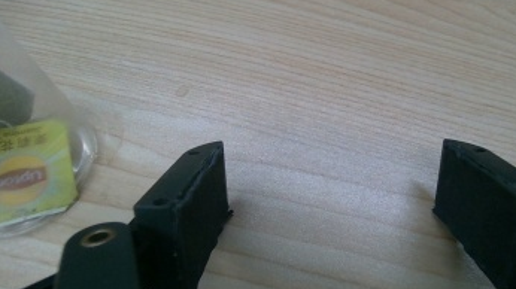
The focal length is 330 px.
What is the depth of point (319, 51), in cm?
14.0
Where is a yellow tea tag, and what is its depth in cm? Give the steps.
Location: (33, 192)
Endpoints: (19, 126), (33, 216)
Span in pixels = sqrt((33 - 19)**2 + (216 - 126)**2) = 91 px
Actual span ~ 2.9 cm
Distance from the camera = focal length * actual span / span in pixels = 330 * 2.9 / 91 = 10.5 cm
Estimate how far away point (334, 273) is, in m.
0.096
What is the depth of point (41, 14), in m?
0.153
